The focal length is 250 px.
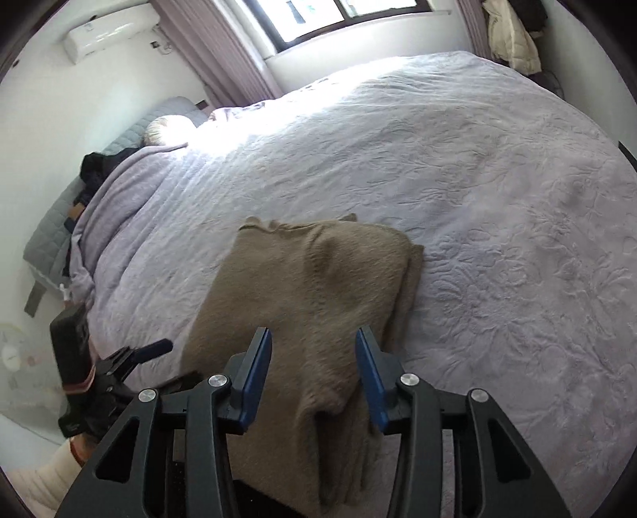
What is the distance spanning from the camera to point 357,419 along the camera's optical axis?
131 millimetres

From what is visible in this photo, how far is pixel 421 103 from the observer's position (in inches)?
14.56

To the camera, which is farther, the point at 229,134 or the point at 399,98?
the point at 229,134

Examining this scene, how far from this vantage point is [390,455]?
121 millimetres

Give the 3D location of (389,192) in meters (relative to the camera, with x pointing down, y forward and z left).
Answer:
(-0.093, 0.265, -0.091)

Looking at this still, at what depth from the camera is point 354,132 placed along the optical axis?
1.371 feet

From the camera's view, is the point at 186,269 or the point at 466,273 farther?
the point at 186,269

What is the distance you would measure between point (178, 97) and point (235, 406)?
2.20 m

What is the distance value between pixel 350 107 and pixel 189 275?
555mm

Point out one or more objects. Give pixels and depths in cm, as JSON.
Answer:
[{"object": "bedspread", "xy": [498, 239], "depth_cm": 16.4}, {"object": "garment", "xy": [319, 271], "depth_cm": 18.5}]

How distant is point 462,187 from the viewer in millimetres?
220

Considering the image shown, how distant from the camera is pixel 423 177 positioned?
25.8 centimetres

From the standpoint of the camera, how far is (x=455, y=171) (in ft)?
0.78

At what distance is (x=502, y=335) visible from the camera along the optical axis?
121 mm

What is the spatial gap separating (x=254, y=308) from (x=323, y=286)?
5.7 centimetres

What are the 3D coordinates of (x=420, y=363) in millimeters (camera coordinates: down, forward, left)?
(59, 140, -70)

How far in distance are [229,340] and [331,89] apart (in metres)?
1.02

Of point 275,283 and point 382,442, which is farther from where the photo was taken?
point 275,283
